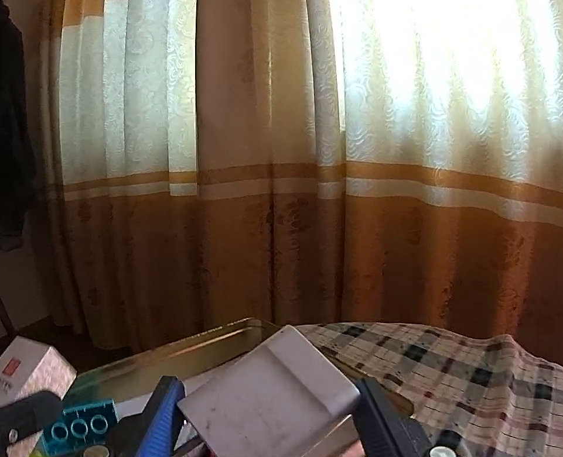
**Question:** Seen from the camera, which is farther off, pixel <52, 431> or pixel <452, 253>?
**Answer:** pixel <452, 253>

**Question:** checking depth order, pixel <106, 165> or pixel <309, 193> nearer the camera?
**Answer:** pixel <309, 193>

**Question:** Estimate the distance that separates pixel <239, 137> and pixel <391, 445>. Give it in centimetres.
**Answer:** approximately 70.5 centimetres

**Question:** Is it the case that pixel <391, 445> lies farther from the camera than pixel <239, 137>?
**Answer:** no

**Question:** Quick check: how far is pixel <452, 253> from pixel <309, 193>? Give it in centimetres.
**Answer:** approximately 31.0 centimetres

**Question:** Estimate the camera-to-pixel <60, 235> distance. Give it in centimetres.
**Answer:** approximately 131.8 centimetres

